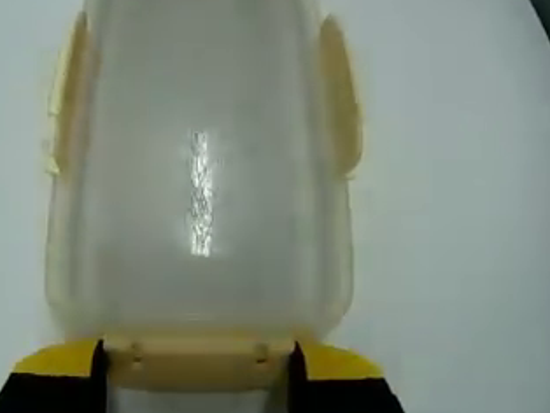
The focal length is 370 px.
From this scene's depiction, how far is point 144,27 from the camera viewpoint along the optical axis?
5.45 inches

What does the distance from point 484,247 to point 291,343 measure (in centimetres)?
11.3

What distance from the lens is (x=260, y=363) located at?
4.27 inches

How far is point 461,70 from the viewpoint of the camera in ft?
0.599

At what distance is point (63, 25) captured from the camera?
0.469 feet

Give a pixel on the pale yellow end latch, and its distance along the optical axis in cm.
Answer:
(198,357), 10.4 cm

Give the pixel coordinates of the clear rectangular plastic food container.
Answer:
(198, 160)

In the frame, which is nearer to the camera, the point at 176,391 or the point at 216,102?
the point at 176,391

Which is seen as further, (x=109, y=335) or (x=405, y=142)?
(x=405, y=142)

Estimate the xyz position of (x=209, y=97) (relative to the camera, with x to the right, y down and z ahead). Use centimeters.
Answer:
(-2.5, -4.3, 13.8)

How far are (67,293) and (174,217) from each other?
1.93 inches

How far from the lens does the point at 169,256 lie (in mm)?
124

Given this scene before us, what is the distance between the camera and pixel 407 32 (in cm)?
18.0

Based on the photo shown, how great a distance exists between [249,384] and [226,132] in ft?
0.297

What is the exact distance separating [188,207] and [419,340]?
11.3cm

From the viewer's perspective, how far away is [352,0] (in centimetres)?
17.8

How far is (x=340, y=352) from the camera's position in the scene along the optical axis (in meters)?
0.102

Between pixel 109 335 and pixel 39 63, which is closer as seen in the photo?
pixel 109 335

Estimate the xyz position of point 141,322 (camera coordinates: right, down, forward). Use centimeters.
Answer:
(-4.3, 4.0, 11.3)
